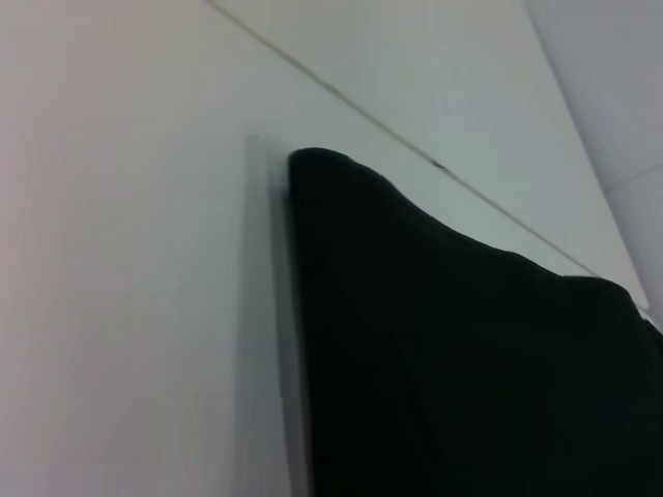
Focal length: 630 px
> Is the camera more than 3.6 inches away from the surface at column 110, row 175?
yes
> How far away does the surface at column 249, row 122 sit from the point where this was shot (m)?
about 0.261 meters
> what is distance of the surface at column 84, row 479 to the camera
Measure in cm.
about 14.5 centimeters
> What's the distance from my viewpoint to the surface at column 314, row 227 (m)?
about 0.259 meters
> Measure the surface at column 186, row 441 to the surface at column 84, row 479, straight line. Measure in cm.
about 3.1 centimeters
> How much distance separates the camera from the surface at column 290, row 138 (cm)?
about 28.0 centimeters
